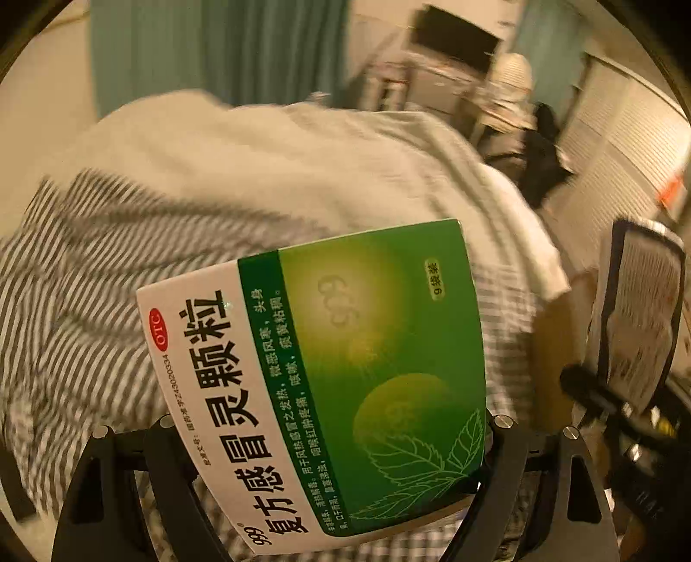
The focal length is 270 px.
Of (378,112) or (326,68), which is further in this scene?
(326,68)

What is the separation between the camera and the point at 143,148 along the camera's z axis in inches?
15.64

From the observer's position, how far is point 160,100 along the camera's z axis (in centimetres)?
49.0

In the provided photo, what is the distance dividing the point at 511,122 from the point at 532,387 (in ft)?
7.59

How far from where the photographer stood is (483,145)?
1.52 metres

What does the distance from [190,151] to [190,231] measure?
22.3 cm

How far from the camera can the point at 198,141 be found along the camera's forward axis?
439 millimetres

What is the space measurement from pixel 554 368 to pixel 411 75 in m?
2.02

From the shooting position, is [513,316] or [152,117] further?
[152,117]

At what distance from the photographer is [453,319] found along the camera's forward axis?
2.39 inches

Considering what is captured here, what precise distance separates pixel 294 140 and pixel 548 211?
108.57 inches

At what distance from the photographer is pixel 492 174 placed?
73.4 centimetres

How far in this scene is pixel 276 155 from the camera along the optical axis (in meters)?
0.46

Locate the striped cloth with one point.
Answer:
(87, 277)

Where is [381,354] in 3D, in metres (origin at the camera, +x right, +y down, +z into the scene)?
(0.010, 0.013, 0.058)

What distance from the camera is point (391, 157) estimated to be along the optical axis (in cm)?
51.1

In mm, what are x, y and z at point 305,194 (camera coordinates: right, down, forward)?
(-45, -151, 375)
